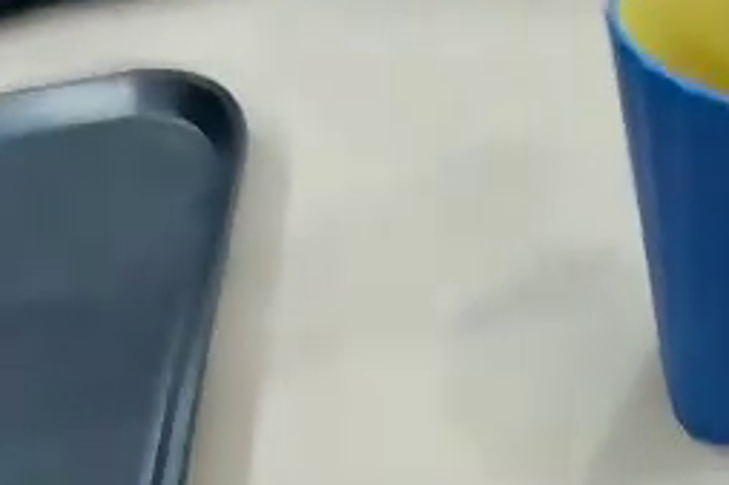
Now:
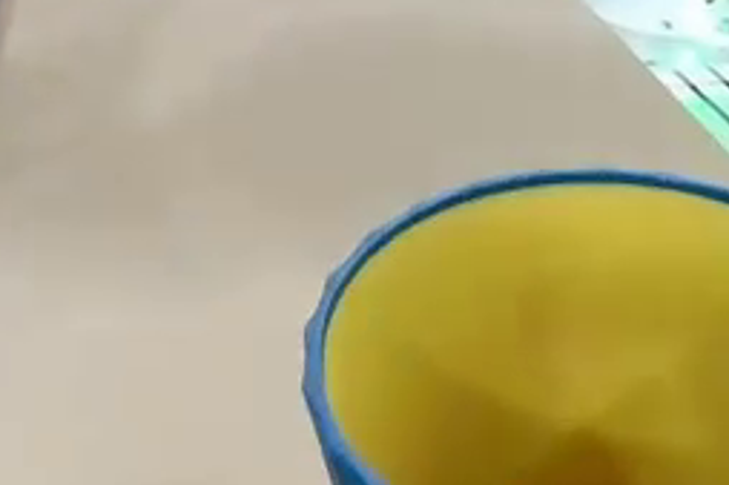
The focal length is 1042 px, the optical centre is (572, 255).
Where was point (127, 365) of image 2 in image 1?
[464, 73]
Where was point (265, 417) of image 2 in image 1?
[570, 115]
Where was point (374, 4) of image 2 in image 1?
out of view
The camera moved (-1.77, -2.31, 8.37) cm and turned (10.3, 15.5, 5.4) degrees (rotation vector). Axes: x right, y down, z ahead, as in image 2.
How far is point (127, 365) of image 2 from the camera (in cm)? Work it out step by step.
Match in image 1: (464, 73)
Lens distortion: too large to triangulate
Depth ≈ 28.0 cm
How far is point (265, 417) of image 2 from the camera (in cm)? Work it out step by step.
Match in image 1: (570, 115)
Lens distortion: too large to triangulate
Depth ≈ 27.0 cm
